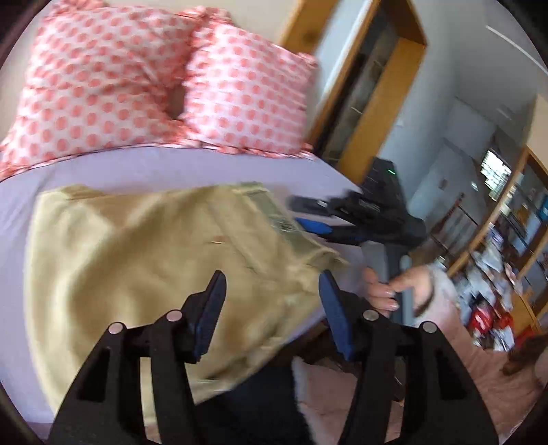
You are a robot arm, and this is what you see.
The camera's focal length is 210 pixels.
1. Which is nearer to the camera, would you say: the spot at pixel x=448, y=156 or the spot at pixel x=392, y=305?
the spot at pixel x=392, y=305
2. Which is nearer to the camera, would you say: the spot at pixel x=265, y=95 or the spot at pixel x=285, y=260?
the spot at pixel x=285, y=260
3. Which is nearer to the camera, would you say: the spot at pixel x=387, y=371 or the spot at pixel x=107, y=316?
the spot at pixel x=387, y=371
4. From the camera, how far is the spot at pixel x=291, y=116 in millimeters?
572 millimetres
